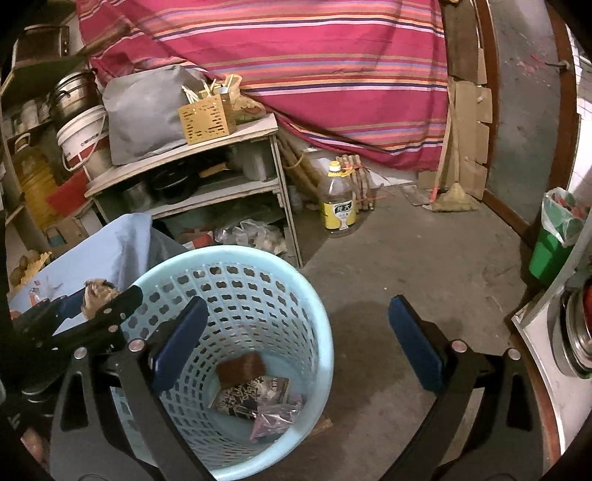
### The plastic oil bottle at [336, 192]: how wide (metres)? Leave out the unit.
0.15

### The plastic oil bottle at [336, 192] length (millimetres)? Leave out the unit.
338

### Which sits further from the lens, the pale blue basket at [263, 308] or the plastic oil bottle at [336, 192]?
plastic oil bottle

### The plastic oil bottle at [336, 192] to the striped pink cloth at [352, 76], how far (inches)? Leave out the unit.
21

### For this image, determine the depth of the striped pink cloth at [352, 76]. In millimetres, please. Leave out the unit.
807

